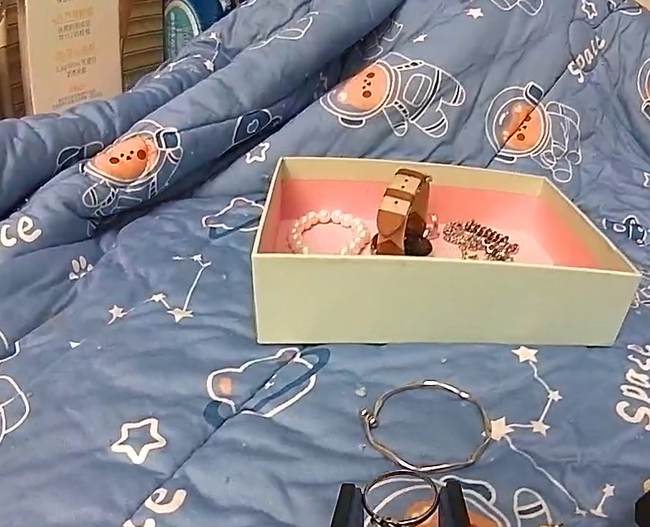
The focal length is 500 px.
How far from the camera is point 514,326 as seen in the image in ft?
0.776

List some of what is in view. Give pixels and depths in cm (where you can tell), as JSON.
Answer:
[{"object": "thin silver bangle", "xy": [428, 427]}, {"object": "blue astronaut quilt", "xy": [79, 390], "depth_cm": 19.7}, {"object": "brown-strap watch", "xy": [400, 212], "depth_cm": 28.3}, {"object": "white carton", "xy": [73, 16], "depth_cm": 48.0}, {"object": "pearl bracelet", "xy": [323, 232]}, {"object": "small silver ring", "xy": [396, 508]}]

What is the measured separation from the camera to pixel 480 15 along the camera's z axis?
38.7 cm

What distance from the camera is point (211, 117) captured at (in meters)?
0.361

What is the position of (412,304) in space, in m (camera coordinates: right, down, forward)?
(0.041, 0.019, 0.230)

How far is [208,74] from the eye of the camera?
444 mm

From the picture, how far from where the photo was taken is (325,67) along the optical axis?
1.435 ft

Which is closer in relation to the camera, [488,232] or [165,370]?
[165,370]

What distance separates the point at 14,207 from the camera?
28.5 centimetres

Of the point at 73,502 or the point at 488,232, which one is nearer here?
the point at 73,502

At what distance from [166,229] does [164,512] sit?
0.215 metres

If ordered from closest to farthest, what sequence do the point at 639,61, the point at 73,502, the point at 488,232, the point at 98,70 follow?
1. the point at 73,502
2. the point at 488,232
3. the point at 639,61
4. the point at 98,70

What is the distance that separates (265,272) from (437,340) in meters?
0.091

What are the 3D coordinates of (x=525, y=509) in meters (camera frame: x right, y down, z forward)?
(0.073, 0.090, 0.156)

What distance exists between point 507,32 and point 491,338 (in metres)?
0.303

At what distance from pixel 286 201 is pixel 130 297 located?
14.1 centimetres

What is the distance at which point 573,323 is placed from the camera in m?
0.236

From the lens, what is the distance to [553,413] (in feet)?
0.651
